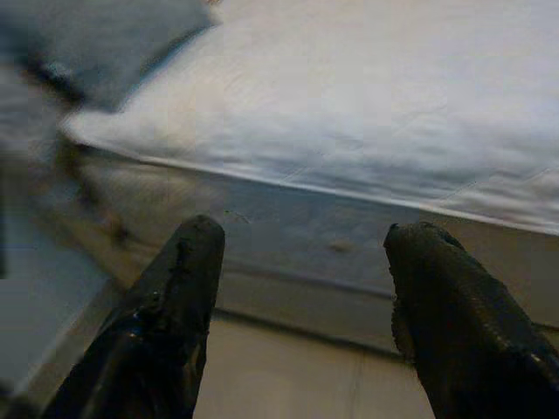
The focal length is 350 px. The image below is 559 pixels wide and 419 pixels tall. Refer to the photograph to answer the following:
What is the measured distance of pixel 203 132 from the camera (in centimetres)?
54.4

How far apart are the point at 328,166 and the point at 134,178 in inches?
13.81

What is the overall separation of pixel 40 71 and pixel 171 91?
8.45 inches

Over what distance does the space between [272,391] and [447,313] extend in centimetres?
84.1

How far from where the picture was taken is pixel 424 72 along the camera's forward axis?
0.497 meters

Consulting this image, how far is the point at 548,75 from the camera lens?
43.2cm

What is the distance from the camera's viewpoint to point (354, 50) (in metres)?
0.593

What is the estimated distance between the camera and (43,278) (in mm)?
853

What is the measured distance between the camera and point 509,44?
19.63 inches

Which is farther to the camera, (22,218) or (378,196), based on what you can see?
(22,218)

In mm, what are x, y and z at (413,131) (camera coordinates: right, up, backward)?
(169, 94, -436)

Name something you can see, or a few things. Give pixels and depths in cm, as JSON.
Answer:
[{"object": "mattress", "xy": [349, 113], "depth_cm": 47.6}]

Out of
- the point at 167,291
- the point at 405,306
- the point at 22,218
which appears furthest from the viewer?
the point at 22,218

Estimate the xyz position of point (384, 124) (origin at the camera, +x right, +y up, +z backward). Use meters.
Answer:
(0.137, 0.106, -0.451)

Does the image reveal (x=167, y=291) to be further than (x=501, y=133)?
No

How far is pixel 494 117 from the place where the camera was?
0.412 meters

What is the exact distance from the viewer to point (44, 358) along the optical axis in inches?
34.06

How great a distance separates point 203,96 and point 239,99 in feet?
0.233
